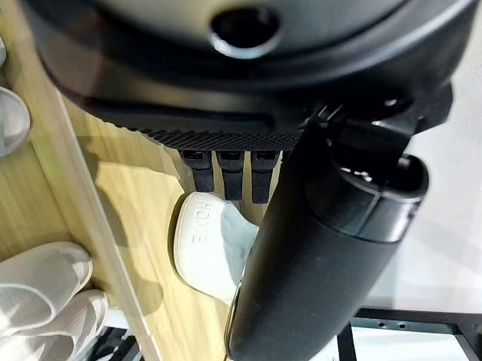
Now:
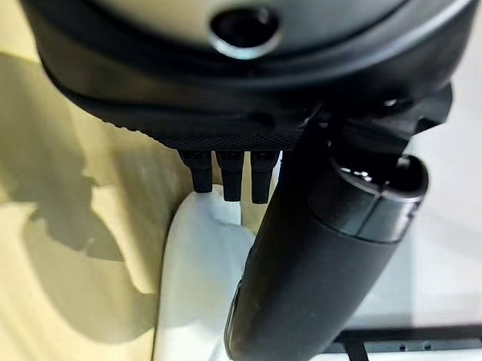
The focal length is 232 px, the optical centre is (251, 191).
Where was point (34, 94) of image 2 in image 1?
hidden
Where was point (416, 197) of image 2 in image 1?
on the gripper
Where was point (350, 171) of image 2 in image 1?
on the gripper
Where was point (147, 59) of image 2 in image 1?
on the gripper
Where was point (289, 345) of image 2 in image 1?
on the gripper
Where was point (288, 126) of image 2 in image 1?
on the gripper
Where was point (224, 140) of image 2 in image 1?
on the gripper
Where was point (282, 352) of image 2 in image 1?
on the gripper
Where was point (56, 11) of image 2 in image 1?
on the gripper
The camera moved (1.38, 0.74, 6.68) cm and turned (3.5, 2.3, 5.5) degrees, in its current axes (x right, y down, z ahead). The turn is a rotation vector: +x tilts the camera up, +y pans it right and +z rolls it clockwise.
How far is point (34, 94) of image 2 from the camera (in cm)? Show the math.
Same point in image 1: hidden, so can't triangulate
Depth ≈ 9.6 cm
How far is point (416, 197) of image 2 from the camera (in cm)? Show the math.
Same point in image 1: it moves with the camera, so can't triangulate
Depth ≈ 4.8 cm
